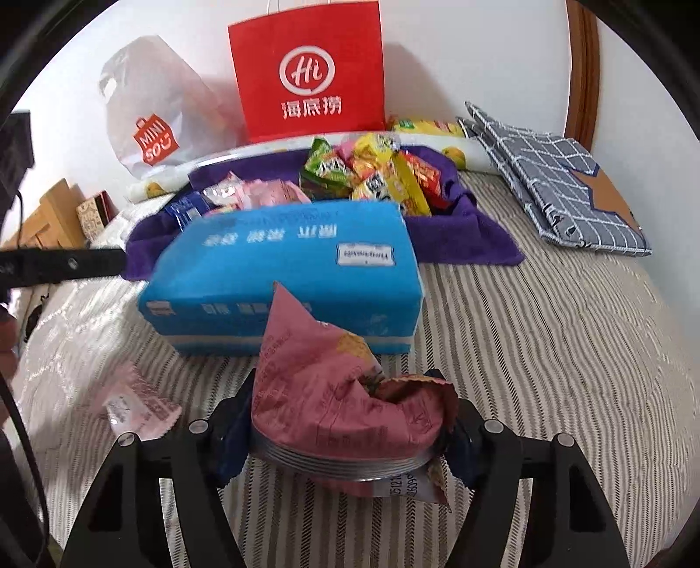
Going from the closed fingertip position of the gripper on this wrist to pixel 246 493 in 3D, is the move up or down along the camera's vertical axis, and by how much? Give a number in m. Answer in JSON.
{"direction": "down", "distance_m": 0.058}

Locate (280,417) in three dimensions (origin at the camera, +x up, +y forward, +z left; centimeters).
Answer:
(-3.7, 8.0, 2.1)

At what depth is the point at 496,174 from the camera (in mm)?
339

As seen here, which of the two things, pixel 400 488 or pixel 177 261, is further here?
pixel 177 261

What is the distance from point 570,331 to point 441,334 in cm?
11.2

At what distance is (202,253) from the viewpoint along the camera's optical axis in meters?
0.136

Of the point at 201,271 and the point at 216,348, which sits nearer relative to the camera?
the point at 201,271

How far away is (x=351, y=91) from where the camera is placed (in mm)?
307

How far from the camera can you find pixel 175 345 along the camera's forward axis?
0.151m

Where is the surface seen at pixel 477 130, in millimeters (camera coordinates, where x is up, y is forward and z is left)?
(285, 334, -217)

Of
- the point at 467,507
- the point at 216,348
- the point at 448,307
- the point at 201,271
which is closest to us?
the point at 467,507

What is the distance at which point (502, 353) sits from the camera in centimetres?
14.8

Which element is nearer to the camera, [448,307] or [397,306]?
[397,306]

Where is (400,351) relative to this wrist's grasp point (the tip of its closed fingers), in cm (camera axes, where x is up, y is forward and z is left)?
(1.0, 2.0, -3.0)

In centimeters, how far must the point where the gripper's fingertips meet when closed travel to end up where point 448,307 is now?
9.1

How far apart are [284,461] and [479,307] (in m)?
0.158

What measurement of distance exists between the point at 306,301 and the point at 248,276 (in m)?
0.032

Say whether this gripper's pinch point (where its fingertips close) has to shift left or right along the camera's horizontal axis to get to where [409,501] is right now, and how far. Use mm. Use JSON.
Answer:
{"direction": "right", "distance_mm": 29}

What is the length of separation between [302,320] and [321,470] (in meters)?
0.055

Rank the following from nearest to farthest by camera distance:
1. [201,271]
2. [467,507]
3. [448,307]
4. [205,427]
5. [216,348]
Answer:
[205,427]
[467,507]
[201,271]
[216,348]
[448,307]

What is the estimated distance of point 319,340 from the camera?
0.099 metres

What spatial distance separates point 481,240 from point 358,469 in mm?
188

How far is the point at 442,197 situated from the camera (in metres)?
0.209

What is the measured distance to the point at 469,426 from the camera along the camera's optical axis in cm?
7.6

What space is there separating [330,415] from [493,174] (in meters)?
0.423

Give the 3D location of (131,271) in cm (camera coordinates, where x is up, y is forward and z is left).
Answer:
(3.4, 21.3, 22.2)

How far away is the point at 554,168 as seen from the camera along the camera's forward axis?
0.929ft
